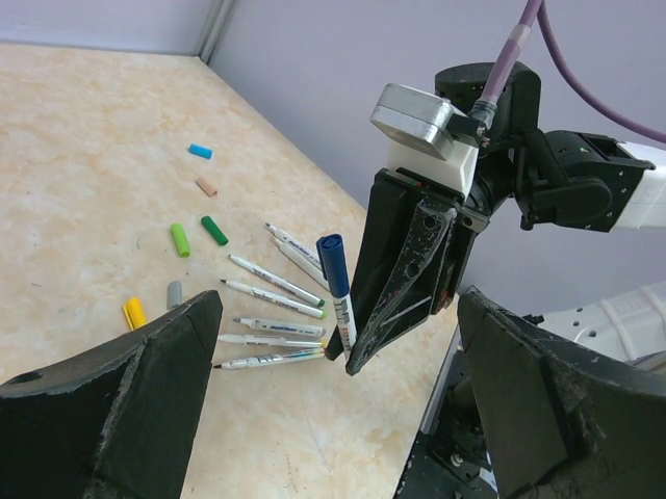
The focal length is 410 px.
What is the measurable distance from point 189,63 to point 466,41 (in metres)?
0.502

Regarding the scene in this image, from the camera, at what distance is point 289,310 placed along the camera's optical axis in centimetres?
48.0

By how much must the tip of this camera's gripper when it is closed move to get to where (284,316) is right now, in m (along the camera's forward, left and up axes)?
(0.319, 0.063, -0.057)

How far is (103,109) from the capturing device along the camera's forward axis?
53.4cm

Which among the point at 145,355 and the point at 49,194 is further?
the point at 49,194

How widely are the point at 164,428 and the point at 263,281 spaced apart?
15.28 inches

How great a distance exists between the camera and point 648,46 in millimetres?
552

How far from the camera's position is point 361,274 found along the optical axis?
0.272 meters

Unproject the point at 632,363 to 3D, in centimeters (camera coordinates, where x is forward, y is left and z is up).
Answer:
(40.7, -29.8, -11.5)

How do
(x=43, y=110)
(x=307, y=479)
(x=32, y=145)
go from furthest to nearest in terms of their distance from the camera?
(x=43, y=110) → (x=32, y=145) → (x=307, y=479)

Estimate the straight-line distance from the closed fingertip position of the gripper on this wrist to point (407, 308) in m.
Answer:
0.142

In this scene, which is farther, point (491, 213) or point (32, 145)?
point (32, 145)

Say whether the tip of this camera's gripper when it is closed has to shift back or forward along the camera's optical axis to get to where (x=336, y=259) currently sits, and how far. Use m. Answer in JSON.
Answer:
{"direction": "forward", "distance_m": 0.054}

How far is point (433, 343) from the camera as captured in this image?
59.7 centimetres

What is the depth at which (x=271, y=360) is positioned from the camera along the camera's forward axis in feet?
1.334

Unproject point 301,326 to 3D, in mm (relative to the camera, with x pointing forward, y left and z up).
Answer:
(458, 42, -86)

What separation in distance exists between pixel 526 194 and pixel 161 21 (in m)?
0.717

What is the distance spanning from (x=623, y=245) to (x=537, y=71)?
0.313 m

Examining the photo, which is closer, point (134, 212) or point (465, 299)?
point (465, 299)

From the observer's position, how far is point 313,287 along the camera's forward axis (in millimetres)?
531

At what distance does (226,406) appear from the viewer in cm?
35.7

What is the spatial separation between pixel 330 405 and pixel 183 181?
0.334 m

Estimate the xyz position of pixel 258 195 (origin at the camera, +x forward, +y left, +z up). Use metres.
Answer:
(0.601, 0.118, 0.080)

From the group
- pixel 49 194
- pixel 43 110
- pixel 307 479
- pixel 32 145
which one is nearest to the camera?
pixel 307 479

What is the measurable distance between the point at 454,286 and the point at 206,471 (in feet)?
0.778

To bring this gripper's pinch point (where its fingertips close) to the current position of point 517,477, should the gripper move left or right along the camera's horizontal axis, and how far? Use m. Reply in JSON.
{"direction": "right", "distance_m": 0.043}

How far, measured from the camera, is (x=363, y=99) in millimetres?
744
